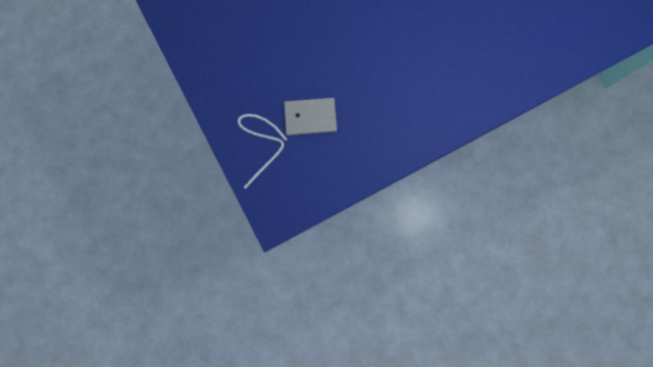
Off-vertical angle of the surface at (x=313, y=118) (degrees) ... 90
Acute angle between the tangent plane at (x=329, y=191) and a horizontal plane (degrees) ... 0
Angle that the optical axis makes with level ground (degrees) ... 81
